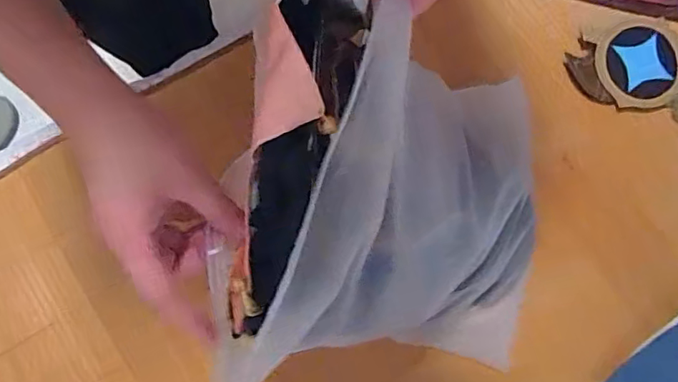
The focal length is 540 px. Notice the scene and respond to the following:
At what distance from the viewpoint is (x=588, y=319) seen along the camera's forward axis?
1.914 ft

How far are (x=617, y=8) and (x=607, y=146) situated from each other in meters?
0.183

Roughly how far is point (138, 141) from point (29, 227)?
1.330 feet

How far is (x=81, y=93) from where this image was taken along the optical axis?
0.293 meters

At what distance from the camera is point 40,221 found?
2.030 feet

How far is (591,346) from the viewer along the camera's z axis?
578 millimetres

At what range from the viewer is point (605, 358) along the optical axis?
0.573 meters

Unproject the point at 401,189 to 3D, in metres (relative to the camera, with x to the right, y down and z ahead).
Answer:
(0.044, -0.001, 0.376)

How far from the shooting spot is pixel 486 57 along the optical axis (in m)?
0.628

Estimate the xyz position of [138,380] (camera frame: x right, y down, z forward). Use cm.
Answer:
(-21.0, 19.9, 57.5)

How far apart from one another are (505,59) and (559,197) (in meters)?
0.174

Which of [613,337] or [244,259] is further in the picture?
[613,337]

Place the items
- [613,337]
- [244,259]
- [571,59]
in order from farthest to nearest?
[571,59]
[613,337]
[244,259]

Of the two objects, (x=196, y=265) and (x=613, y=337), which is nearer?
(x=196, y=265)

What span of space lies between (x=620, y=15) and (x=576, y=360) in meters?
0.428

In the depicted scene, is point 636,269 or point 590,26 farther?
point 590,26

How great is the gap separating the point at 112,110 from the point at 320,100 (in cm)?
11.3

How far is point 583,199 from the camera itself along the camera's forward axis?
0.616 m

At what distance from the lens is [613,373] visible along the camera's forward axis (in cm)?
57.2

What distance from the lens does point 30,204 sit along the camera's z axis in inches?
24.53

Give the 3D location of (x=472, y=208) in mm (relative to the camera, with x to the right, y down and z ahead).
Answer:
(130, 17, 516)

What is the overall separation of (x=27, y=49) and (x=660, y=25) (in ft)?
2.274

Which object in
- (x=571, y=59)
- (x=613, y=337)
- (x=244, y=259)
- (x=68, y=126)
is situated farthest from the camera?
(x=571, y=59)
